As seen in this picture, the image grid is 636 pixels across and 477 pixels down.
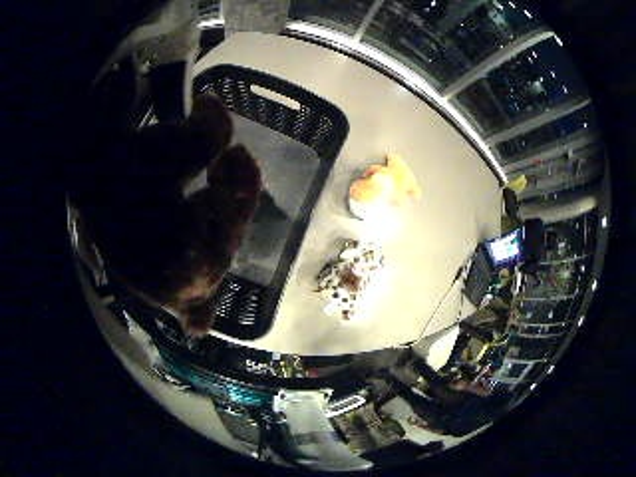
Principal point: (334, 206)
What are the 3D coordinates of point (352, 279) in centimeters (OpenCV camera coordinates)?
(2.5, 13.3, 22.8)

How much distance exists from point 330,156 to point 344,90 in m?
0.309

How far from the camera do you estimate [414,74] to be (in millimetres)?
1297

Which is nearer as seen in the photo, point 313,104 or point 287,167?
point 313,104

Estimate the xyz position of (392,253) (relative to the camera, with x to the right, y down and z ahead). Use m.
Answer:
(0.143, 0.141, 0.362)

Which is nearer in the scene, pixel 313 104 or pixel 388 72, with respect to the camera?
pixel 313 104

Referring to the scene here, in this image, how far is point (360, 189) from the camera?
0.924ft

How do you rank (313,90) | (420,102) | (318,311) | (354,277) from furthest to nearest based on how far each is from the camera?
1. (420,102)
2. (313,90)
3. (318,311)
4. (354,277)

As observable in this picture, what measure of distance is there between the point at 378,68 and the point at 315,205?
1751 mm

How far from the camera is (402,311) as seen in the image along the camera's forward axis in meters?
0.346

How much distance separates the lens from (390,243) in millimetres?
365

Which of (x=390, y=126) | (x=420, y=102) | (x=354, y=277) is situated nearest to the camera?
(x=354, y=277)

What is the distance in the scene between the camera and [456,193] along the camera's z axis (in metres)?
0.509

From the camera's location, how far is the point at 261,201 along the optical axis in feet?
0.912

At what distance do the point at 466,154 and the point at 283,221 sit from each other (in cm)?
88.4

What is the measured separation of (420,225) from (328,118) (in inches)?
15.11

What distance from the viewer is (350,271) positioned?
9.80 inches

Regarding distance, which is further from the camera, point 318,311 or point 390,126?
point 390,126

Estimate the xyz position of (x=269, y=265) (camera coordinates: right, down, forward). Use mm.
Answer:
(-135, 131, 264)

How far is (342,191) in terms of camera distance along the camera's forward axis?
0.343 m

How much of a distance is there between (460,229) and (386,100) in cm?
57.1

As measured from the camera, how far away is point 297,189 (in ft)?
1.008

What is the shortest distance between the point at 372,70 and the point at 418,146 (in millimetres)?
350
